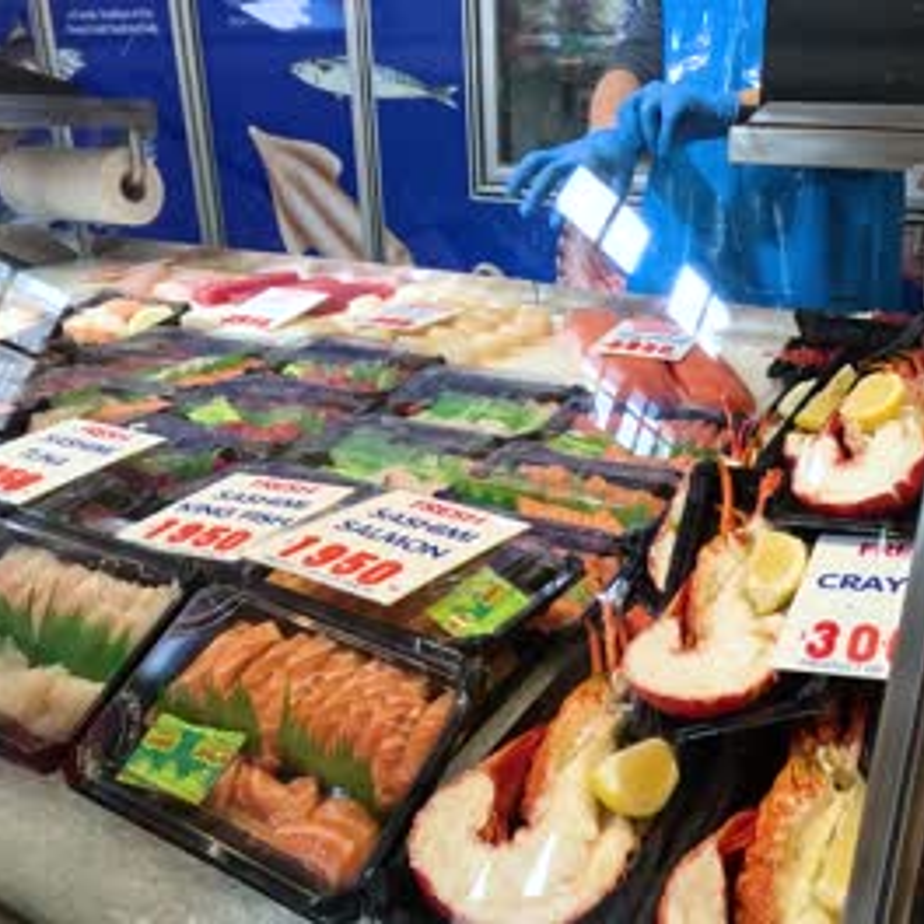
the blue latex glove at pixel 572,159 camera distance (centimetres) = 110.4
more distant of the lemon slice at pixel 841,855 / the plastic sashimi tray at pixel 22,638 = plastic sashimi tray
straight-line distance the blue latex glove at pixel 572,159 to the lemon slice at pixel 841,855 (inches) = 26.8
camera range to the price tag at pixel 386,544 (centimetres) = 77.5
